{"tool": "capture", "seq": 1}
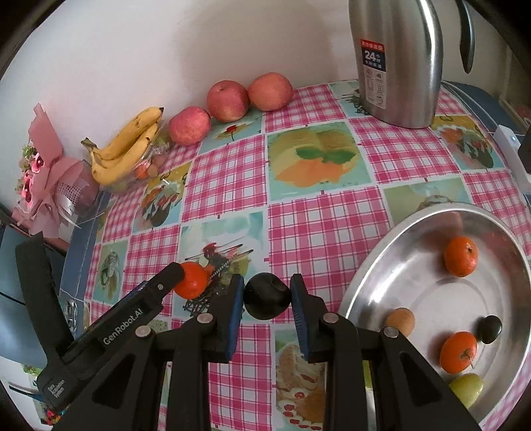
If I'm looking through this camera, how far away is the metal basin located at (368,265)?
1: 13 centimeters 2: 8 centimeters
1
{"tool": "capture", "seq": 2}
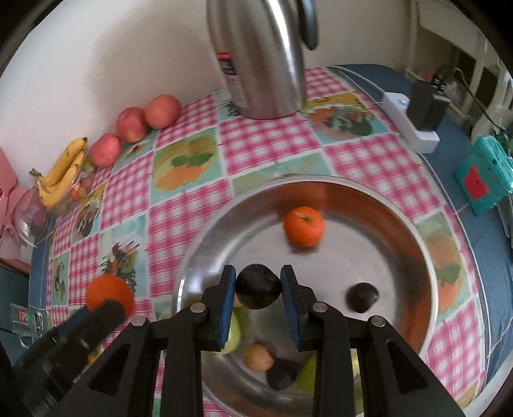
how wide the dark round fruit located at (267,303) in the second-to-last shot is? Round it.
3 centimeters
